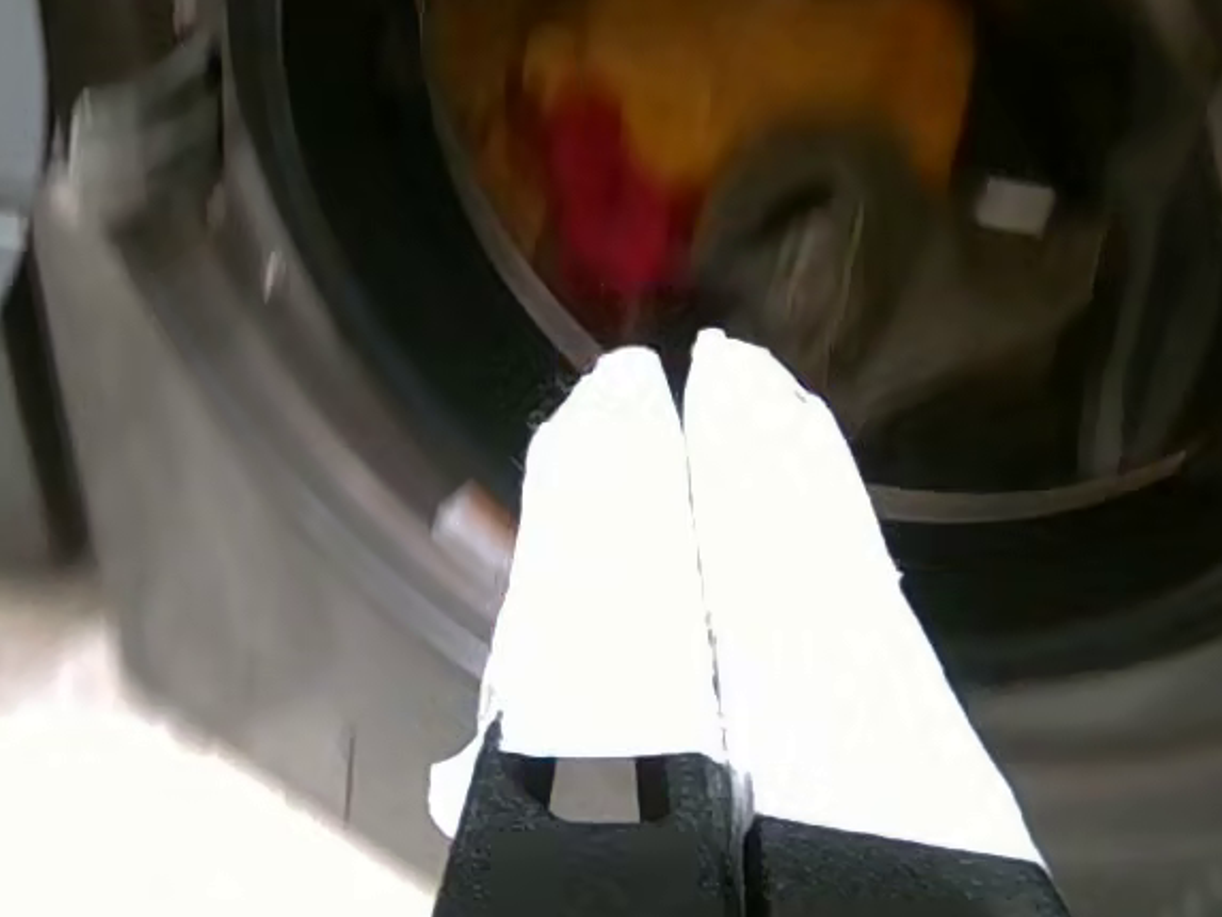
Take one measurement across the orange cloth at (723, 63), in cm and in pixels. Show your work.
Real size ≈ 25.9 cm
Edges: (553, 23), (962, 121)
Apparent size = √((962 - 553)² + (121 - 23)²) = 421 px
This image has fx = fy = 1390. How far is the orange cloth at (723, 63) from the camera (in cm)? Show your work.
Depth = focal length × real size / apparent size = 1390 × 25.9 / 421 = 85.5 cm
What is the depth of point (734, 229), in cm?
79.0
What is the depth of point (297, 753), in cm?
83.2
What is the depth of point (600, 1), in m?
0.819
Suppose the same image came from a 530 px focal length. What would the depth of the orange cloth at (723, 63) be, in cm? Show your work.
Depth = focal length × real size / apparent size = 530 × 25.9 / 421 = 32.6 cm
